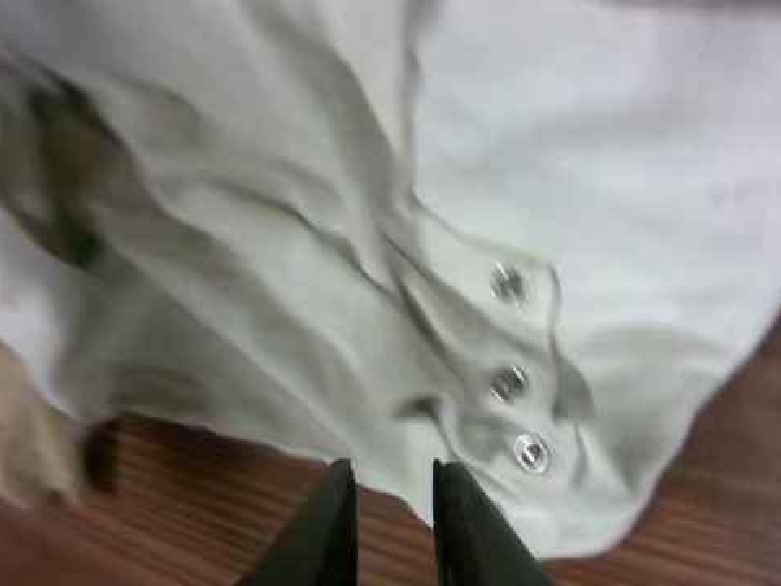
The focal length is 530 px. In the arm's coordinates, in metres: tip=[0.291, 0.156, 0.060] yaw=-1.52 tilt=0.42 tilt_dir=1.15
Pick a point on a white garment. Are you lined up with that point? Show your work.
White garment: at (641, 140)
Spot straight below the gripper: (495, 353)
Gap right in the picture ≈ 0.035 m
Gap up in the picture ≈ 0.062 m
Picture right, in the arm's axes = (cos(yaw), sin(yaw)) = (cos(-1.52), sin(-1.52)) = (0.051, -0.999)
Picture up, in the arm's axes = (-sin(yaw), cos(yaw)) = (0.999, 0.051)
Move = gap right × picture right + gap up × picture up = 0.035 × (0.051, -0.999) + 0.062 × (0.999, 0.051) = (0.064, -0.032) m
Goal = tip + move = (0.291, 0.156) + (0.064, -0.032) = (0.355, 0.124) m
Distance to move = √(0.064² + (-0.032)²) = 0.072 m
Lined up (within 0.02 m)? 0.072 ≥ 0.02, so no
